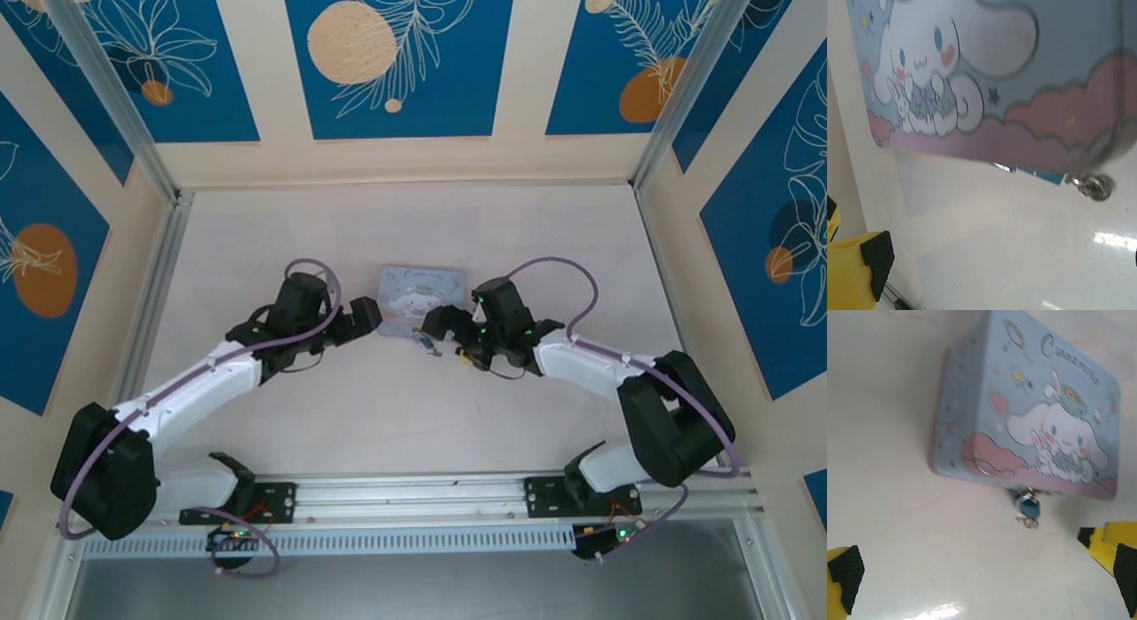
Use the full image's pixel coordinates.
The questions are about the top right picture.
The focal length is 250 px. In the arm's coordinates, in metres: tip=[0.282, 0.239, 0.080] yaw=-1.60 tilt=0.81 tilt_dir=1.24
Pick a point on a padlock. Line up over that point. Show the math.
Padlock: at (1099, 188)
Going straight down, the gripper lands at: (1101, 195)
Error right in the image ≈ -0.002 m
Error up in the image ≈ 0.004 m
Image right, in the arm's axes = (cos(yaw), sin(yaw)) = (cos(-1.60), sin(-1.60)) = (-0.029, -1.000)
Image up, in the arm's axes = (-sin(yaw), cos(yaw)) = (1.000, -0.029)
Move = error right * image right + error up * image up = -0.002 * (-0.029, -1.000) + 0.004 * (1.000, -0.029) = (0.004, 0.002) m
Goal = tip + move = (0.282, 0.239) + (0.004, 0.002) = (0.286, 0.241) m
Length of the move = sqrt(0.004^2 + 0.002^2) = 0.004 m
Lined up before moving (within 0.02 m)? 0.004 < 0.02, so yes
